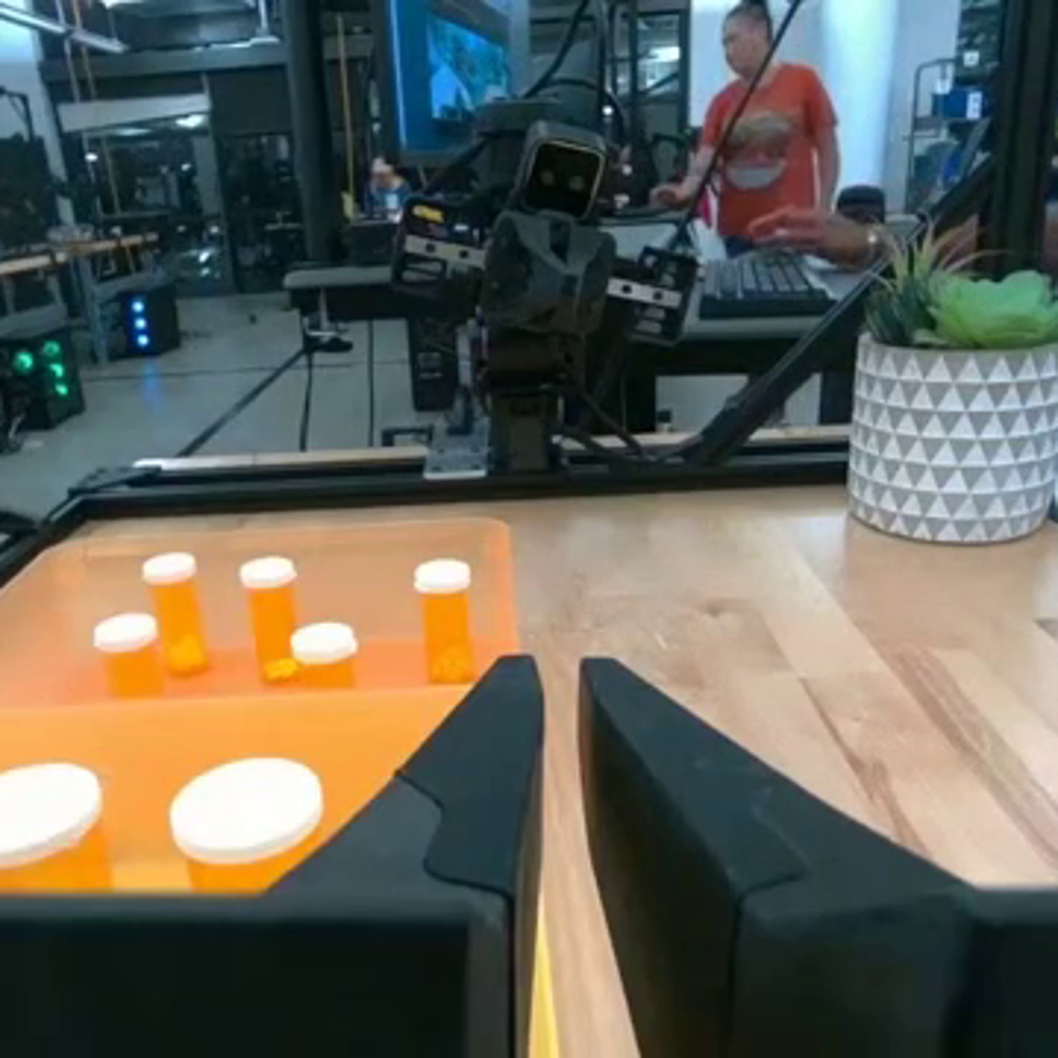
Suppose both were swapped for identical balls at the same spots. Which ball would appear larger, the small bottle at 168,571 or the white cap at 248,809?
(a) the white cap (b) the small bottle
a
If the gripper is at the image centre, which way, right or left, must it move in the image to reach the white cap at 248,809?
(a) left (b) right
a
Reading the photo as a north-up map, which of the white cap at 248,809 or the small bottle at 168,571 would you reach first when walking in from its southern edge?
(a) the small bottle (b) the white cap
b
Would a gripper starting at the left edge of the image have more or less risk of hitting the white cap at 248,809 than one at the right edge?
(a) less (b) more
b
